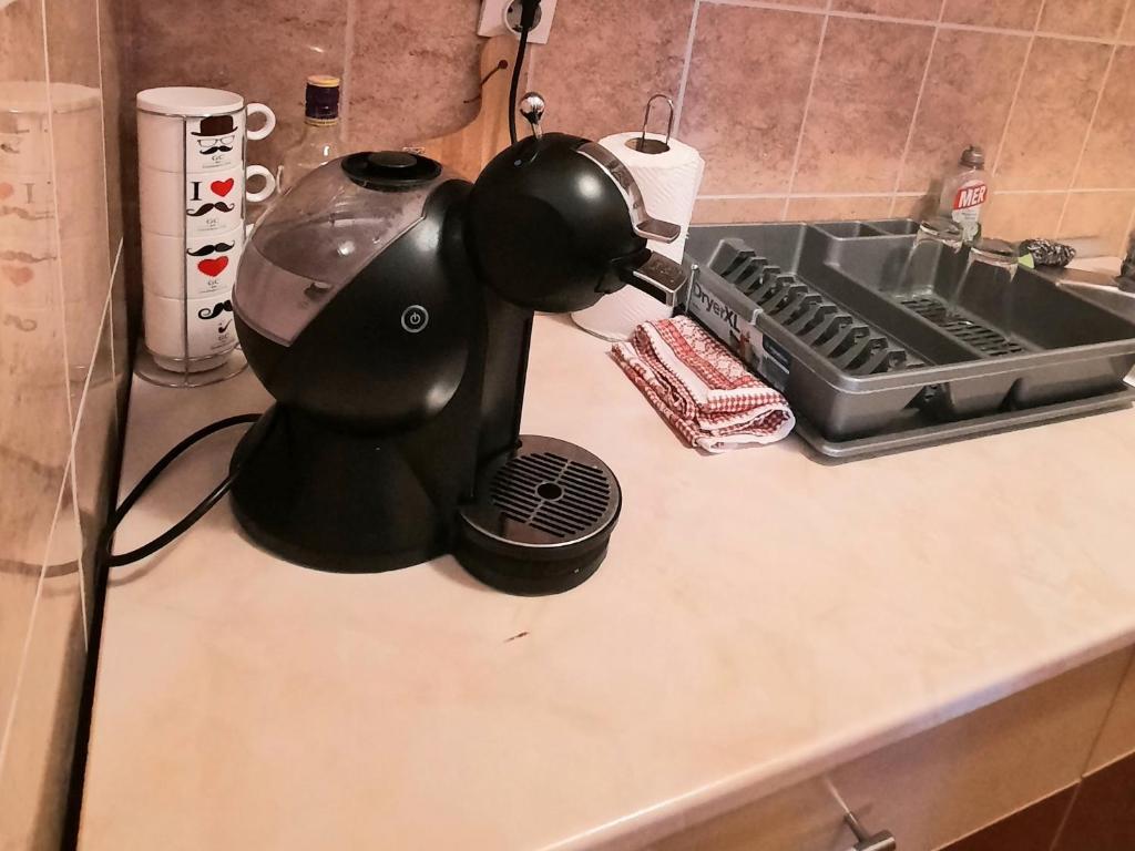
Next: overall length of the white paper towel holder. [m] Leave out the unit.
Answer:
0.26
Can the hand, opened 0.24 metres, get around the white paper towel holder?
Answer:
Yes.
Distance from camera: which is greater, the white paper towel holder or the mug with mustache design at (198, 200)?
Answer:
white paper towel holder
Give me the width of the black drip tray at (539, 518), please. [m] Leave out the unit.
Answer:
0.14
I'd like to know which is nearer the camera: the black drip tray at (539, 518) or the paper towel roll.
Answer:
black drip tray
